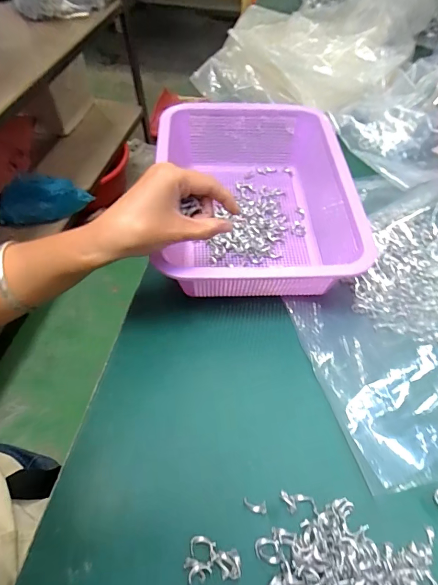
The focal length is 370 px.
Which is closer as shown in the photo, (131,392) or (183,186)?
(183,186)

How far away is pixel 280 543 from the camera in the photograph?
0.279m

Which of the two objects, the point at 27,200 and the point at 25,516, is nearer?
the point at 25,516

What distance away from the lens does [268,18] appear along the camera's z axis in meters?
0.744

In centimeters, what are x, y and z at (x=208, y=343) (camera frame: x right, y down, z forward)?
(-1.0, 5.5, 39.4)

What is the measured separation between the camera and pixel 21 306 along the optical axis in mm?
334

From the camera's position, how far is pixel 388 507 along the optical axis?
0.969 ft

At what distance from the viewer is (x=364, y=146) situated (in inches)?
22.83

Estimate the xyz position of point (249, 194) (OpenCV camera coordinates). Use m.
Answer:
(0.042, -0.132, 0.513)

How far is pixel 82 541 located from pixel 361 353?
300mm

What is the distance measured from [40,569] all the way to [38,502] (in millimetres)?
105

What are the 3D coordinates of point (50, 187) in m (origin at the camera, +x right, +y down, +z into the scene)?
(-0.508, -0.315, 1.155)

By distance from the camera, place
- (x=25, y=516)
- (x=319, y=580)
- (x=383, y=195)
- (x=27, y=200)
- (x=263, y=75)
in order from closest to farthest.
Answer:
(x=319, y=580) → (x=25, y=516) → (x=383, y=195) → (x=263, y=75) → (x=27, y=200)

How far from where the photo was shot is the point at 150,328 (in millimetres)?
397

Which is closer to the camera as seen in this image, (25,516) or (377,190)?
(25,516)

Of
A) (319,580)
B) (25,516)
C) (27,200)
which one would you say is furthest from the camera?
(27,200)

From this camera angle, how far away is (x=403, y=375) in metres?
0.322

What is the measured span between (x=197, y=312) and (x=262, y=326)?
0.073 metres

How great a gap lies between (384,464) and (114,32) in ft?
7.623

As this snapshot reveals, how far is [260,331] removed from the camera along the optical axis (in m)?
0.398

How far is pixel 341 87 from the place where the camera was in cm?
58.9

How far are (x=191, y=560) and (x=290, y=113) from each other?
19.85 inches

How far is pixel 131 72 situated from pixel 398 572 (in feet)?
7.977
